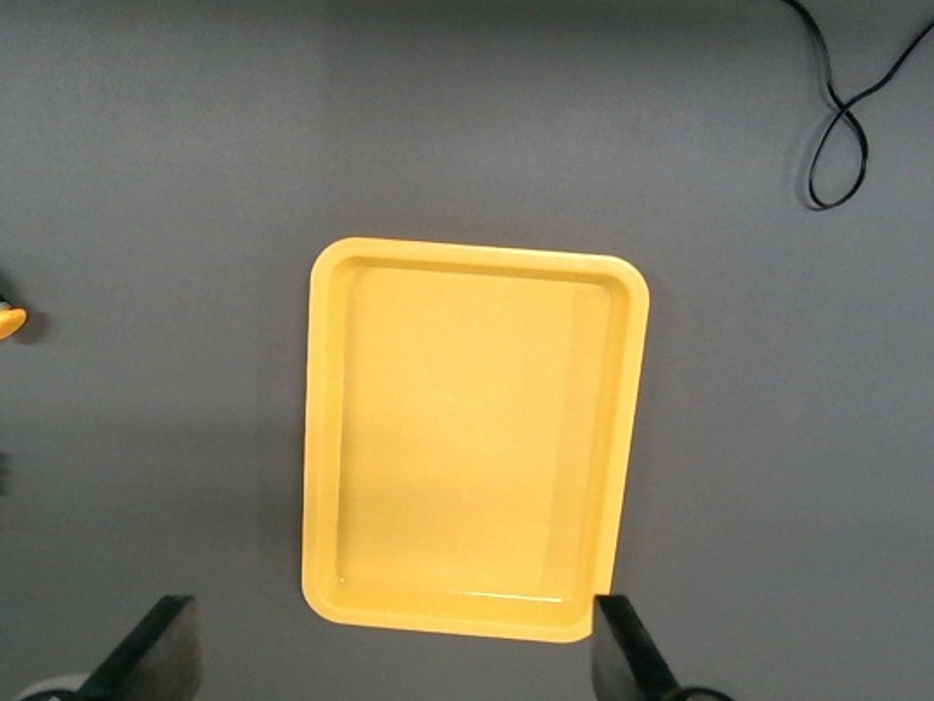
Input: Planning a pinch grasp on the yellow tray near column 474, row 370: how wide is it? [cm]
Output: 26.1 centimetres
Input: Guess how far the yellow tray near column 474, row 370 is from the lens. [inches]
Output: 22.2 inches
